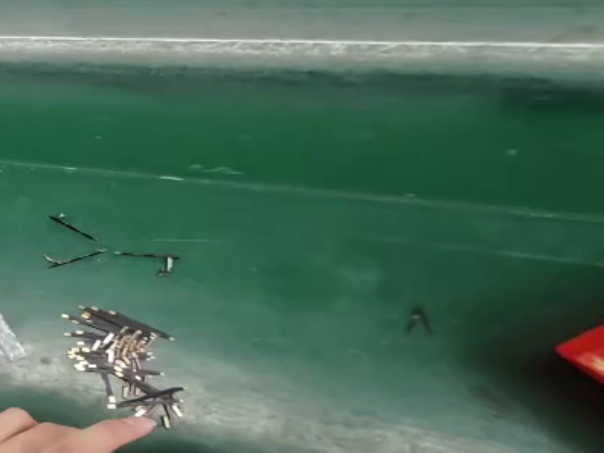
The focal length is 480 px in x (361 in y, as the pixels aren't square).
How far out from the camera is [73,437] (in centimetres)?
21.5

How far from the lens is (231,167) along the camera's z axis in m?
0.501

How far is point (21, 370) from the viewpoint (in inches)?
13.18

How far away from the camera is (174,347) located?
0.393 m

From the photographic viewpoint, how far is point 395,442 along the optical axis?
16.84 inches

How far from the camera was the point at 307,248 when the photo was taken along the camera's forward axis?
479 millimetres

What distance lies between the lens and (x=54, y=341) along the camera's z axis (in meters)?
0.355

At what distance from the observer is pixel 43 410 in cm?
33.3

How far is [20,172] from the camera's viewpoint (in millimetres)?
416
